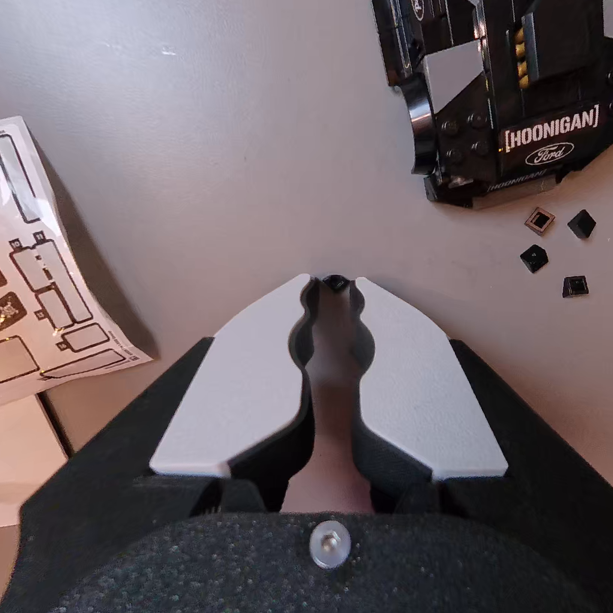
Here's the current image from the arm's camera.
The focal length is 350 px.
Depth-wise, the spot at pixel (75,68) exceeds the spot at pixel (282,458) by 0.058 meters.
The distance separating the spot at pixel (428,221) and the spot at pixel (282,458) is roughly 0.107 meters.
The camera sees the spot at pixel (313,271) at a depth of 0.144 meters.
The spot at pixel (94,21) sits 0.123 meters from the camera.
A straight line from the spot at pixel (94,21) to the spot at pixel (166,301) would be 0.099 meters long.
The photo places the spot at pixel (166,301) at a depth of 0.152 meters.
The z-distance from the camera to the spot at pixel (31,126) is 0.134 meters.
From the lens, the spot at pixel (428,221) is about 0.135 meters away.
